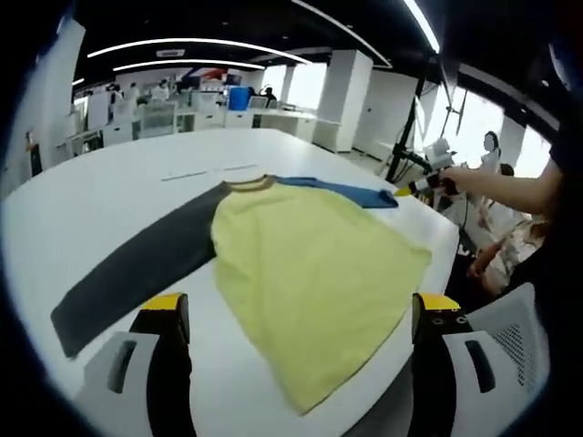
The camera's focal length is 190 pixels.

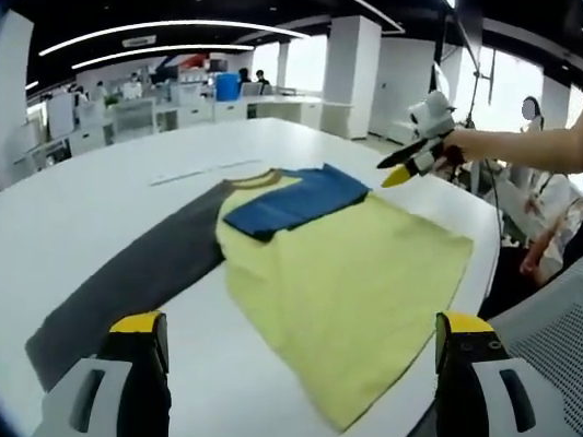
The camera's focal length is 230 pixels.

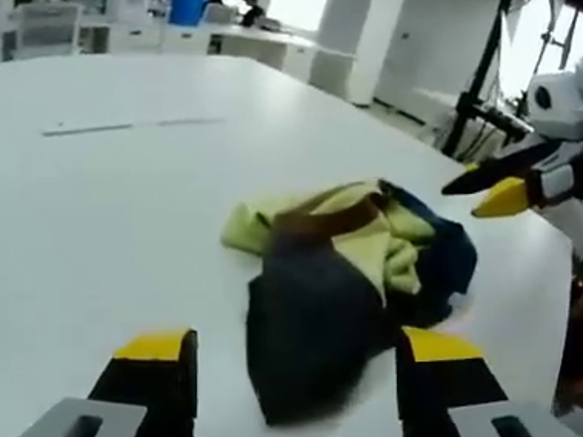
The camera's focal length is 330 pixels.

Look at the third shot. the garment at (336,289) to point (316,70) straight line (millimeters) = 4531
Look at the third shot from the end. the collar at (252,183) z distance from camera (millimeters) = 447
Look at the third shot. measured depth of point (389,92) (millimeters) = 4877
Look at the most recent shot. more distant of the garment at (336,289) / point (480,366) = garment at (336,289)
